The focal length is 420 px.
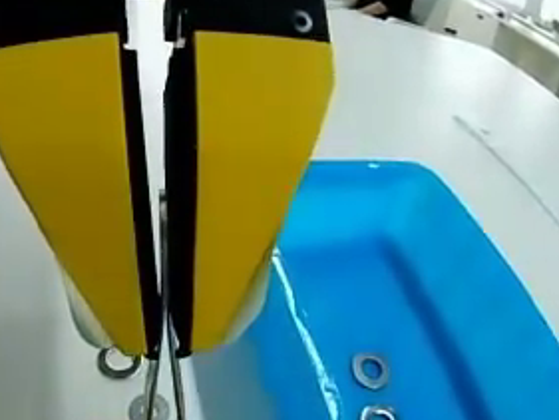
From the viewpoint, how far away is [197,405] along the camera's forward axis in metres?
0.150

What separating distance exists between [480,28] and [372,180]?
323.1cm

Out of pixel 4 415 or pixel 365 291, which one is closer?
pixel 4 415

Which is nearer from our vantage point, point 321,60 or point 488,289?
point 321,60

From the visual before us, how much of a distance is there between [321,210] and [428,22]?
2.289m

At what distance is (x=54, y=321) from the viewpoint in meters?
0.160

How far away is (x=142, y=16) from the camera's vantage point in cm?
54.2

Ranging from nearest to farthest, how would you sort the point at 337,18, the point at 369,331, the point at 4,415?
the point at 4,415 → the point at 369,331 → the point at 337,18

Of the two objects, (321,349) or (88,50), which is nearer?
(88,50)

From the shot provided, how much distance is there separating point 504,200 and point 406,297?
0.193 meters

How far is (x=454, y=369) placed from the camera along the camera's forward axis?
188mm

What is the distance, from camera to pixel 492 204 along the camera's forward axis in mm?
331

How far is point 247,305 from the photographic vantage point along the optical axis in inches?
2.49

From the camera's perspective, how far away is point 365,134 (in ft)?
1.197

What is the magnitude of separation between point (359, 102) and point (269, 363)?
32.4cm

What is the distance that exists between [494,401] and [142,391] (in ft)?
0.538

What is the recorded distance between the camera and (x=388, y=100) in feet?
1.468

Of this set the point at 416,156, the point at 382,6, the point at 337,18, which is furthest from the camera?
the point at 382,6

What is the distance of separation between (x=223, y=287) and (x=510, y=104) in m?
0.691

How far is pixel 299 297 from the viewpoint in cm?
20.2

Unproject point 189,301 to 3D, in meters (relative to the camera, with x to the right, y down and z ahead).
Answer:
(-0.013, 0.013, 0.059)

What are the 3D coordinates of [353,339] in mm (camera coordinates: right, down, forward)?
(37, 59, 190)

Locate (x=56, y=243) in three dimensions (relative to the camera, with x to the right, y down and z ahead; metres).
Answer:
(-0.029, 0.004, 0.050)
